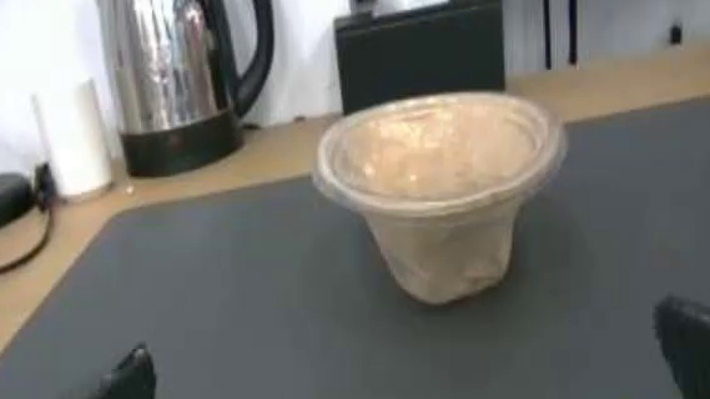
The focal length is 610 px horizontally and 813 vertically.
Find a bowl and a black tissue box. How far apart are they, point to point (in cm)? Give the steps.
Bowl: pixel (439, 171), depth ≈ 44.4 cm
Black tissue box: pixel (432, 50), depth ≈ 72.0 cm
Offset in the image plane ≈ 15.1 cm
Depth offset = 72.0 - 44.4 = 27.6 cm
Total distance = √(offset in the image plane² + depth offset²) = √(15.1² + 27.6²) = 31.5 cm
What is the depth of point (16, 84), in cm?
83.4
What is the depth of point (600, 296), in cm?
33.7
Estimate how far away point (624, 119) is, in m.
0.59
